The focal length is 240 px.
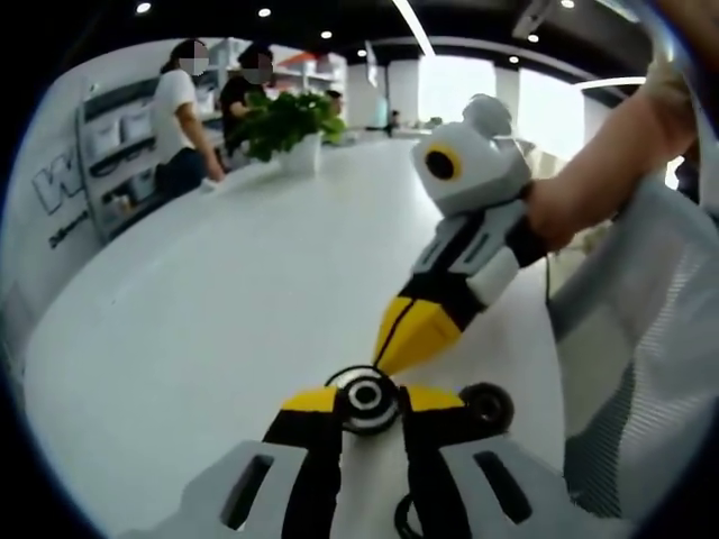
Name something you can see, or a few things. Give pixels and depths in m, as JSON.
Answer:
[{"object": "wheel", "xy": [369, 396], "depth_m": 0.130}]

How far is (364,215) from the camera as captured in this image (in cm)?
39.0

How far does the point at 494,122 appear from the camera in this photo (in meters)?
0.12

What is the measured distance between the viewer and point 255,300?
23.3 cm

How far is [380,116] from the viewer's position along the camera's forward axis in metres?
1.69

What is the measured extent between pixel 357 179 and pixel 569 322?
56.0cm

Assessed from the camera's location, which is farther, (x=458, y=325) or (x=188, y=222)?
(x=188, y=222)

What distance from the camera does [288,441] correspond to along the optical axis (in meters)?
0.06

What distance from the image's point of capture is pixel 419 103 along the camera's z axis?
3.83m

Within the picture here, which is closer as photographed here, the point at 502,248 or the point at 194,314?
the point at 502,248

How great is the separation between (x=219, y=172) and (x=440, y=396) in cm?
112.1

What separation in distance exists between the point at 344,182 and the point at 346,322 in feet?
1.52

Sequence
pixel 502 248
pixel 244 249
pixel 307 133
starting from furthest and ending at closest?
pixel 307 133 → pixel 244 249 → pixel 502 248

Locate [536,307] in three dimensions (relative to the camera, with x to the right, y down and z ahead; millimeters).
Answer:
(177, 32, 205)

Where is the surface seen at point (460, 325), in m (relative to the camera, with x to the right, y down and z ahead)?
(0.050, 0.026, 0.121)

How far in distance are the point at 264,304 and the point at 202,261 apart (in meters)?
0.18

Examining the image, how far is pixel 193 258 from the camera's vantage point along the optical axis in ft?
1.03

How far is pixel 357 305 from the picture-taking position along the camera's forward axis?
0.731ft
